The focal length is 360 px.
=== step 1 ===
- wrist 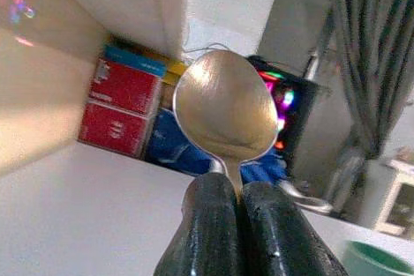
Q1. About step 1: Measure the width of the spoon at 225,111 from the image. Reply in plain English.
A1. Something like 4.3 centimetres.

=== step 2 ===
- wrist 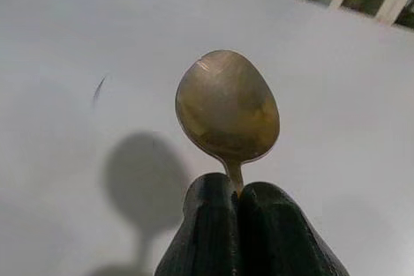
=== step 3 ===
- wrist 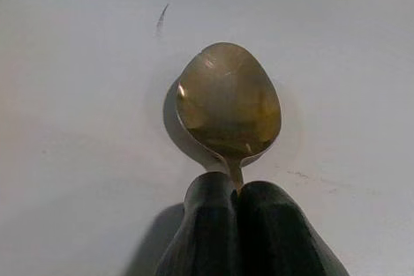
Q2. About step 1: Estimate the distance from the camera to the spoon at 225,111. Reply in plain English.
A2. The camera is 13.1 centimetres from the spoon at 225,111.

